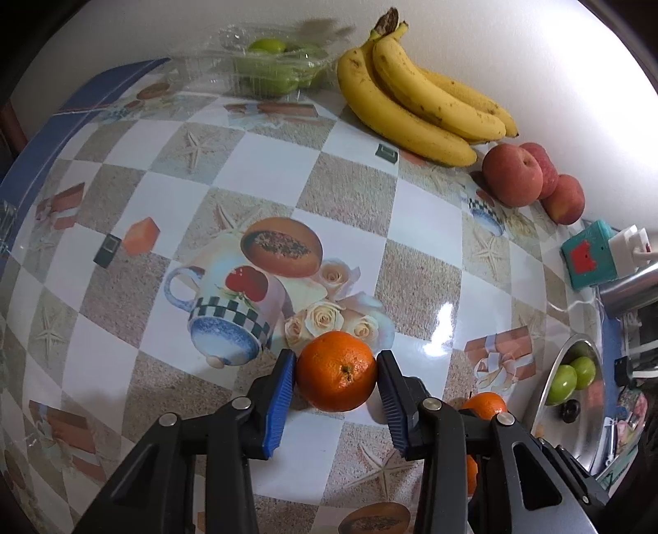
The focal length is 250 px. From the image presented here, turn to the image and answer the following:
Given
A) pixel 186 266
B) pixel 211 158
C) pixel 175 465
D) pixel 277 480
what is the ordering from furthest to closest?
pixel 211 158 → pixel 186 266 → pixel 277 480 → pixel 175 465

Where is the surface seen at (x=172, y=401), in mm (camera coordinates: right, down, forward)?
(-93, 64, 114)

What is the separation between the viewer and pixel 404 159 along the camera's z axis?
0.663ft

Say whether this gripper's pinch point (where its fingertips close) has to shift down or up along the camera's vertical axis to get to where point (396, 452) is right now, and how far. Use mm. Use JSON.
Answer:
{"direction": "down", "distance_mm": 69}

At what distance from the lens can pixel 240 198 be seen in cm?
15.8

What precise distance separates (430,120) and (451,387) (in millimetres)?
226

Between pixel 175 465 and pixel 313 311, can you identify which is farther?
pixel 313 311

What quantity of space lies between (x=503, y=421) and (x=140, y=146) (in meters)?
0.298

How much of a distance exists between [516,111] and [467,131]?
162 mm

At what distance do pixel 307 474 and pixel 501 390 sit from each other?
16.0cm

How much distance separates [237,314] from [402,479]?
0.493ft

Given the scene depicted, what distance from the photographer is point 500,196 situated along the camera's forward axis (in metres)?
0.214

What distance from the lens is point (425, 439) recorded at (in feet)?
0.208

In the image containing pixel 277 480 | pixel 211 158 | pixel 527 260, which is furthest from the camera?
pixel 527 260

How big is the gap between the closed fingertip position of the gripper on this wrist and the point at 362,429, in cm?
5.1

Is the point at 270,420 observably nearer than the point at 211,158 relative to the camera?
Yes

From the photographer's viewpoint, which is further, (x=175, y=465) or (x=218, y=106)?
(x=218, y=106)

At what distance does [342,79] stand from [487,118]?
0.473 feet

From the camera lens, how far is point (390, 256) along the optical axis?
0.550 feet

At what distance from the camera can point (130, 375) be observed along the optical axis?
111mm

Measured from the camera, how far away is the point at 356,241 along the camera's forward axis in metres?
0.166

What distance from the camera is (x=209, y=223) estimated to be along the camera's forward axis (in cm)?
14.9

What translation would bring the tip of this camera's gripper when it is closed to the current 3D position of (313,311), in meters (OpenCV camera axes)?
(-0.012, -0.021, 0.018)

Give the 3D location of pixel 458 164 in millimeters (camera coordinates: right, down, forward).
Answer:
(122, -123, 203)

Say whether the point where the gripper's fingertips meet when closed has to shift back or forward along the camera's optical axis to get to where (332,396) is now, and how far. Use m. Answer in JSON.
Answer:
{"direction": "back", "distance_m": 0.028}

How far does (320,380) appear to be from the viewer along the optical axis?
0.337ft

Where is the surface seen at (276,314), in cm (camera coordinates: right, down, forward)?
(-3.3, 1.4, 14.3)
